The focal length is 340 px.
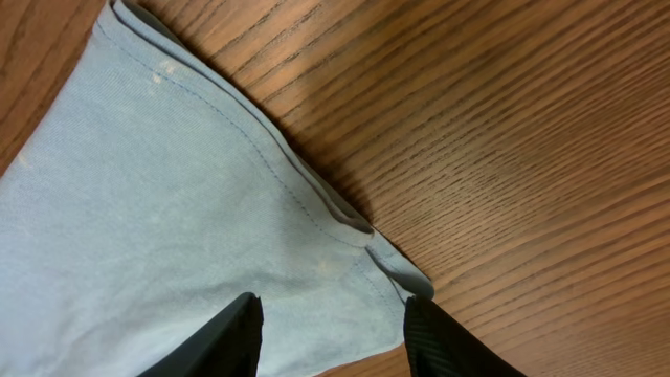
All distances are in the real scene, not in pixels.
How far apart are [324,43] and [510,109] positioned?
8.3 centimetres

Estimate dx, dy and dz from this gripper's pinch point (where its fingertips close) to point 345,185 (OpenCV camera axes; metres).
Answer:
(0.007, -0.035, 0.071)

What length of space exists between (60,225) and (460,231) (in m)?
0.218

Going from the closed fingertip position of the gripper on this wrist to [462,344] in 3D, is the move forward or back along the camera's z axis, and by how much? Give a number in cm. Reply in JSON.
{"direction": "back", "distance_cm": 3.1}

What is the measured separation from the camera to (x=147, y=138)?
15.7 centimetres

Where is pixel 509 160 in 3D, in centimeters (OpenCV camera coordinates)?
(8.1, -1.2, 15.4)

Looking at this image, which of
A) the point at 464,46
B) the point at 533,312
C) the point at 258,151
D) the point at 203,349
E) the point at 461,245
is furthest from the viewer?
the point at 533,312

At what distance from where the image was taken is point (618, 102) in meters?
0.139

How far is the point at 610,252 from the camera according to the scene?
6.93 inches

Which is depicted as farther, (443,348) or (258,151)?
(258,151)

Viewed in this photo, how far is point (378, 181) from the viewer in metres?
0.163

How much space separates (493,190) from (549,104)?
0.144 feet

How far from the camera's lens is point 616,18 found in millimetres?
124

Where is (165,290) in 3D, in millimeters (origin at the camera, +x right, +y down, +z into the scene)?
(-102, 64, 208)

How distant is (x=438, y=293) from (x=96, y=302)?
8.47 inches

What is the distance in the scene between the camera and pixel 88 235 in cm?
18.9

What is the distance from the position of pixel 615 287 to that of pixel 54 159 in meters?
0.304

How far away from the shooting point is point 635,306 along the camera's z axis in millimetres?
194

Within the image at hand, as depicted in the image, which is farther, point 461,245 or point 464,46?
point 461,245

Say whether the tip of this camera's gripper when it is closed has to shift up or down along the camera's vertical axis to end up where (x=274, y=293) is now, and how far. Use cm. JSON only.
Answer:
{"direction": "down", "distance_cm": 2.9}

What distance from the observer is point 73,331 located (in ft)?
0.768

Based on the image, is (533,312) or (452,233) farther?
(533,312)

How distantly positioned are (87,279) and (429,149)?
0.215 m

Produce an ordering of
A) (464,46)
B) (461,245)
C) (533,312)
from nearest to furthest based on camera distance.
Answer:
1. (464,46)
2. (461,245)
3. (533,312)

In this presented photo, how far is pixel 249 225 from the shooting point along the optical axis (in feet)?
0.590

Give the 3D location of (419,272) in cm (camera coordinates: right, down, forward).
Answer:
(4.9, 4.8, 18.9)

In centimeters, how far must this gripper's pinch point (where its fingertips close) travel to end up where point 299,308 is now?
12.2
